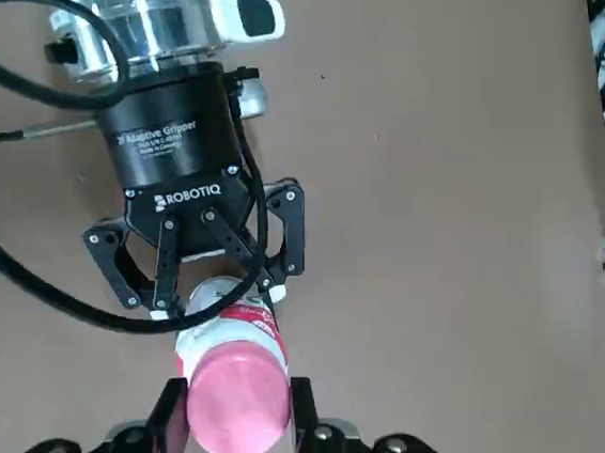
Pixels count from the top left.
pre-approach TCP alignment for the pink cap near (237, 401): Left: 0.2 cm; down: 0.4 cm.
